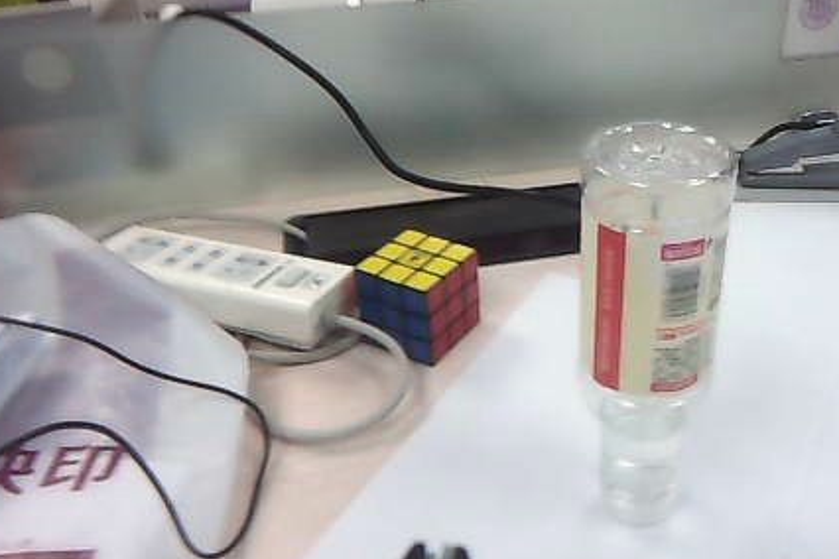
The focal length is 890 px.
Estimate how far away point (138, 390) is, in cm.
49.7
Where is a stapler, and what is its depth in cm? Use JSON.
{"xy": [834, 156], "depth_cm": 74.7}
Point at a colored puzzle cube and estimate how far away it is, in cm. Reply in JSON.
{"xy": [418, 284], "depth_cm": 54.5}
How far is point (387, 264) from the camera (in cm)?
56.6
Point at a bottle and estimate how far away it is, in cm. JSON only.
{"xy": [658, 180], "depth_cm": 35.7}
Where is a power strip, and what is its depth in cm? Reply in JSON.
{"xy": [286, 298], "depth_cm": 55.8}
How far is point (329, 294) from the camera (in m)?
0.565
